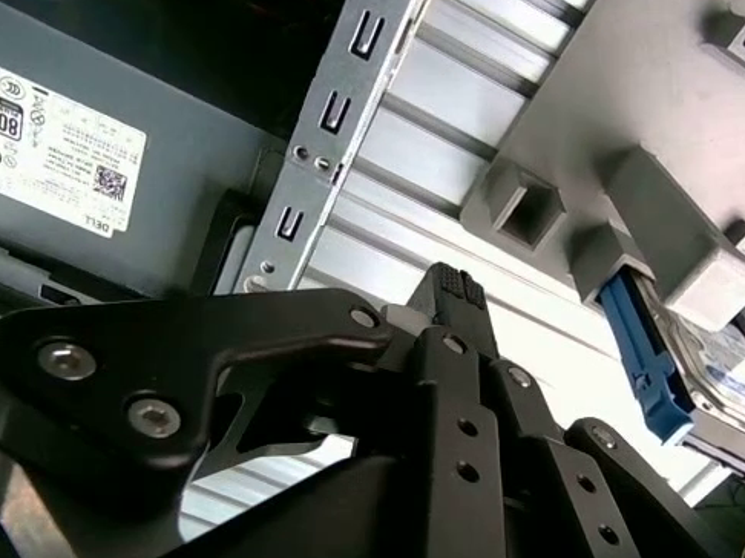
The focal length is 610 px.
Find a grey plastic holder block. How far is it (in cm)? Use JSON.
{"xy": [708, 279], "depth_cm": 22.1}
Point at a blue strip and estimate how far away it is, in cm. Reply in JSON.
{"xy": [650, 370], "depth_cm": 26.8}
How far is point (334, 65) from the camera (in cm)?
16.2
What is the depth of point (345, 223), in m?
0.37
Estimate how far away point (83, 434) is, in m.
0.07
